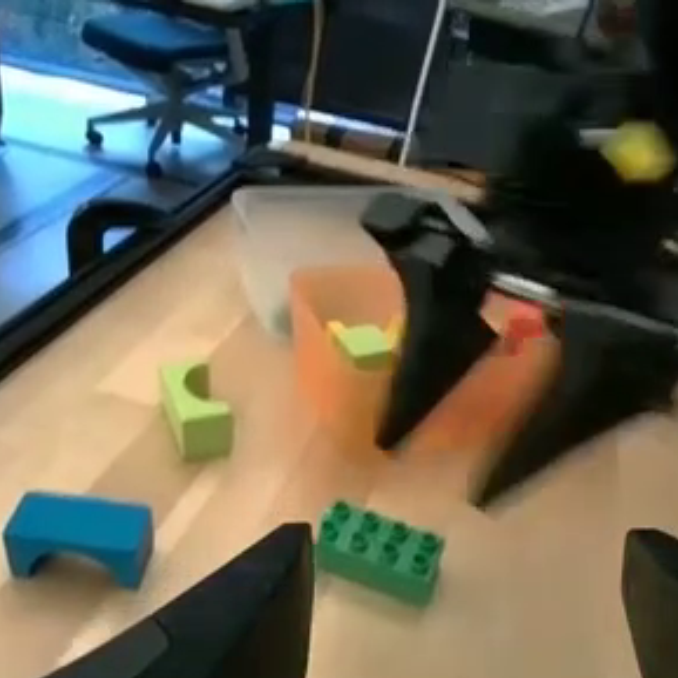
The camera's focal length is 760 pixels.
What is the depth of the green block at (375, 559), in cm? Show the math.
Physical size: about 3.6 cm
Opposite edges: (366, 585), (391, 519)
Size in pixels = sqrt((391 - 366)^2 + (585 - 519)^2) = 71 px
Distance = focal length * physical size / size in pixels = 760 * 3.6 / 71 = 38.5 cm
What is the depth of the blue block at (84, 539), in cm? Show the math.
Physical size: about 6.4 cm
Opposite edges: (6, 531), (151, 546)
Size in pixels = sqrt((151 - 6)^2 + (546 - 531)^2) = 146 px
Distance = focal length * physical size / size in pixels = 760 * 6.4 / 146 = 33.3 cm
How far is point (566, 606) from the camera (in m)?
0.40
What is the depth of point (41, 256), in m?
2.44
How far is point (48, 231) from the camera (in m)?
2.59
